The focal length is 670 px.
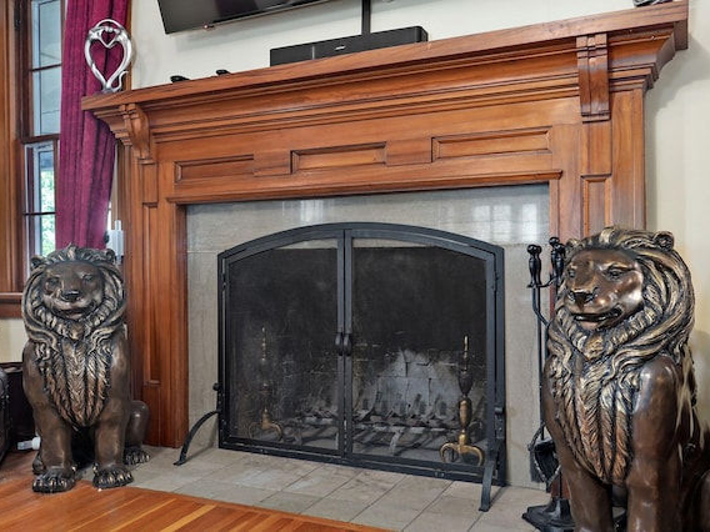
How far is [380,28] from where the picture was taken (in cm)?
275

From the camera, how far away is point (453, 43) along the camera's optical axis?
233 centimetres

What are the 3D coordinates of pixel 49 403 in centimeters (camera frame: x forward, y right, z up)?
(253, -117, -53)

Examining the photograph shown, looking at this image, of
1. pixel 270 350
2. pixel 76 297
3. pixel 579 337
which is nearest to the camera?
pixel 579 337

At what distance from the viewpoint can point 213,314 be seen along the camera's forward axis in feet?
10.1

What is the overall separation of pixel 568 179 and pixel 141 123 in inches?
72.9

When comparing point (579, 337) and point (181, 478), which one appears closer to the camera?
point (579, 337)

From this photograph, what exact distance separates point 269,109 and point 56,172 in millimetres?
1512

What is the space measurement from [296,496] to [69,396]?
942mm

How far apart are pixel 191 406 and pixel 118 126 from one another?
135 centimetres

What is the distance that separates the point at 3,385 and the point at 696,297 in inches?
109

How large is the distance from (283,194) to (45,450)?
1381 millimetres

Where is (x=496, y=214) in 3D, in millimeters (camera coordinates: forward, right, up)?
(2549, 543, 199)

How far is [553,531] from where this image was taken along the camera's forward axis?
6.83ft

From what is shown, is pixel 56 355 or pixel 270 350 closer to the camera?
pixel 56 355

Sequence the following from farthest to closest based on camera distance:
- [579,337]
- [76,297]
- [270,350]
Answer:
[270,350] > [76,297] > [579,337]

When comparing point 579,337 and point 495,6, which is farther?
point 495,6

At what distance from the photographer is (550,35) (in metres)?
2.19

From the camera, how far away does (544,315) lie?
2.49m

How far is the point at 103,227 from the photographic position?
3.23 meters

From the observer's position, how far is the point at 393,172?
260 centimetres

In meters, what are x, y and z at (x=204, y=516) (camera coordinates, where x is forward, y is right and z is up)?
(2.25, -0.51, -0.85)

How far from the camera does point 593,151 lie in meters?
2.31
